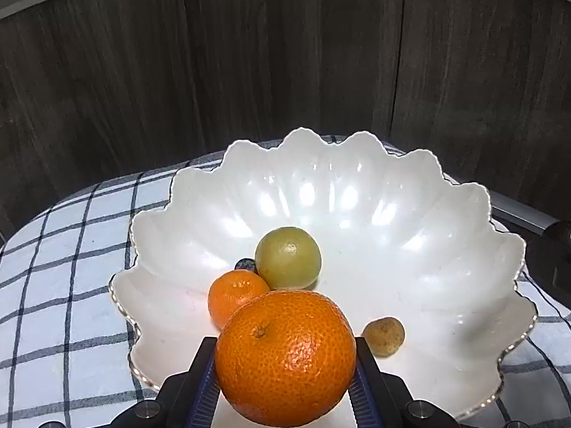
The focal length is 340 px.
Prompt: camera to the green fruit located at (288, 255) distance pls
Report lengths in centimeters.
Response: 23.4 cm

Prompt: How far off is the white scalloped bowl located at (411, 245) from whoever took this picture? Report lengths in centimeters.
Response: 28.5 cm

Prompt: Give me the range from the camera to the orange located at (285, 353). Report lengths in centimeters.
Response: 9.1 cm

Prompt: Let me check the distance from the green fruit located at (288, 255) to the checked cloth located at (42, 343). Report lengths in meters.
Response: 0.226 m

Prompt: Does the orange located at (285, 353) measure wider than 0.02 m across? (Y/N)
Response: Y

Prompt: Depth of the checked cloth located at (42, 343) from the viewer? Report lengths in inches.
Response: 9.3 in

